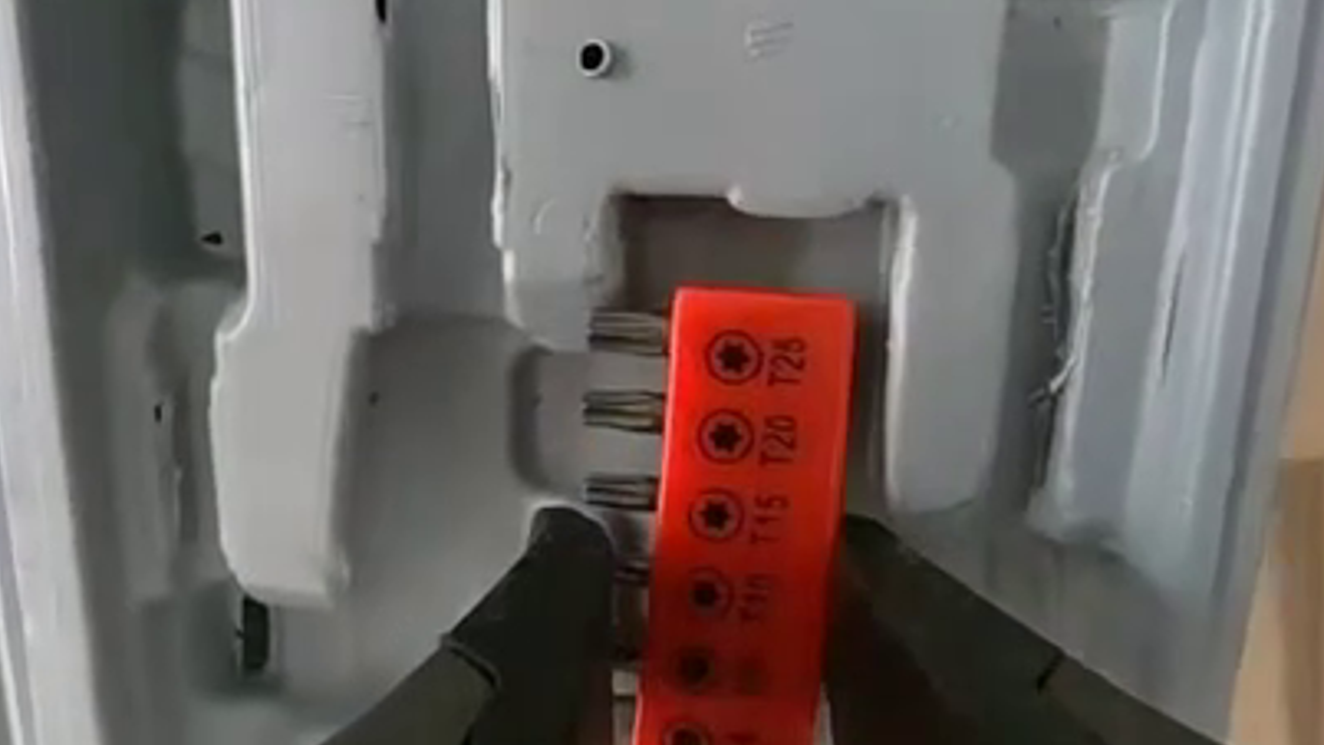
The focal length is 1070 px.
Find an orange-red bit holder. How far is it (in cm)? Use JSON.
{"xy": [759, 344], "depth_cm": 9.2}
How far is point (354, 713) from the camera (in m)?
0.113
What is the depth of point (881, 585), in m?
0.087
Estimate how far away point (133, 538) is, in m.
0.107
